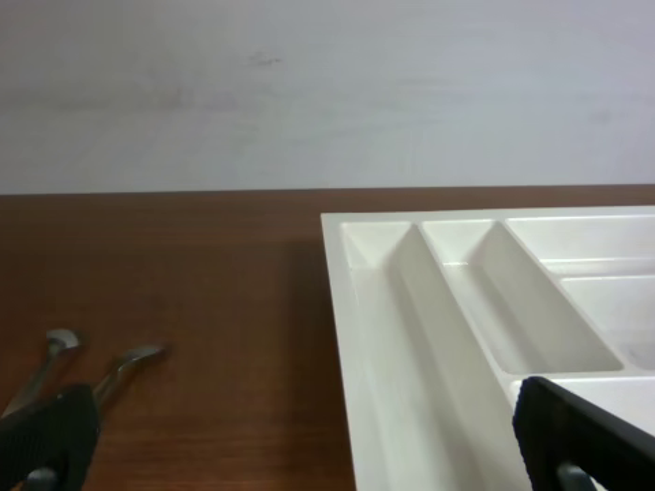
Q: Report the depth value at point 627,343. (in mm)
A: Around 361 millimeters
Q: Depth of point 23,182 from the viewer, in mm?
A: Around 586 millimeters
Q: what is distance of point 351,340 to the camera
(in mm)
A: Around 289 millimeters
Q: ok so point 269,235 and point 344,356, which one is further away from the camera in this shot
A: Point 269,235
Q: More than 1000 millimeters between the camera and point 575,48? Return a boolean.
A: False
Q: How far away from the viewer does point 459,90 sit, in mm?
A: Around 573 millimeters
